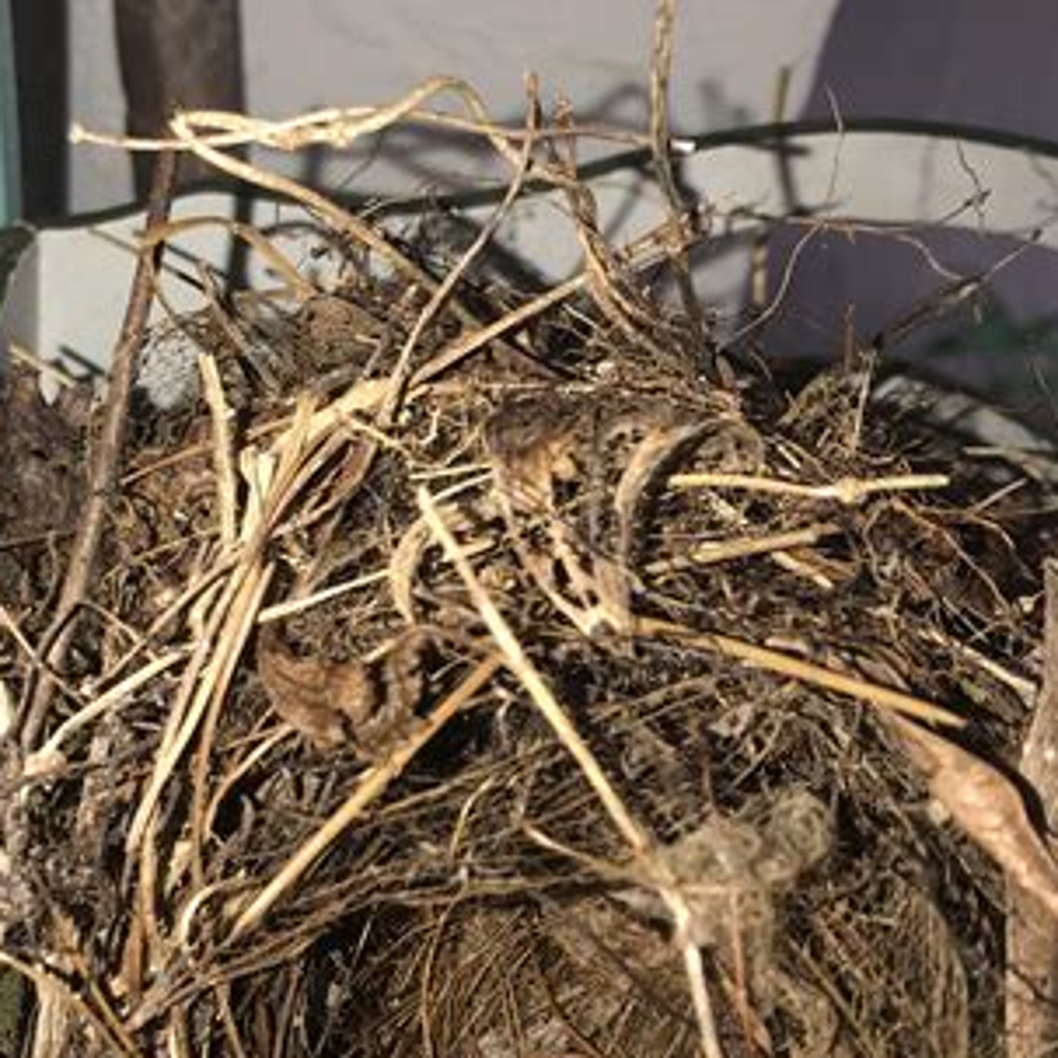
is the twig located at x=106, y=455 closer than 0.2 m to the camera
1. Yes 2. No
2.
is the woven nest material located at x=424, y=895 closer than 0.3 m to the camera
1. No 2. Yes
1.
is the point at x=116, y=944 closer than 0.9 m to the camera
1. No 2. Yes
2.
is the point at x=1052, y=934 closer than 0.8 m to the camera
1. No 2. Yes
2.
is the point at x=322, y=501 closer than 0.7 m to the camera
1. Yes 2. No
1.
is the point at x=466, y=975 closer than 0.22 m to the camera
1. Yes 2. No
2.
